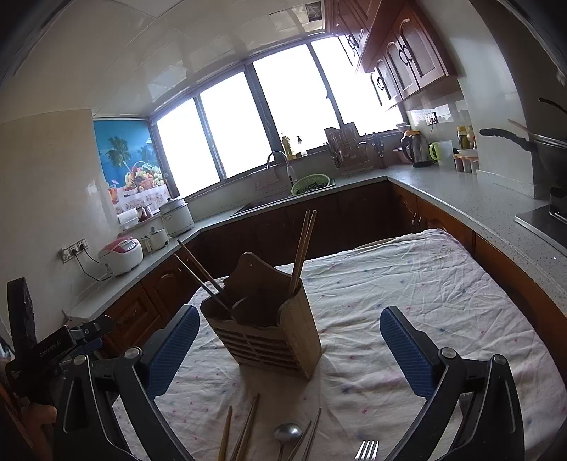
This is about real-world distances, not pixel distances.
The vector from point column 319, row 279 to point column 151, row 106 has a length of 2.67 m.
Out of point column 163, row 234 and point column 151, row 106, the one further from the camera is point column 151, row 106.
Looking at point column 225, row 227 and point column 283, row 111, the one further back is point column 283, row 111.
Measured from the camera, point column 319, row 279 is 0.52 m away.
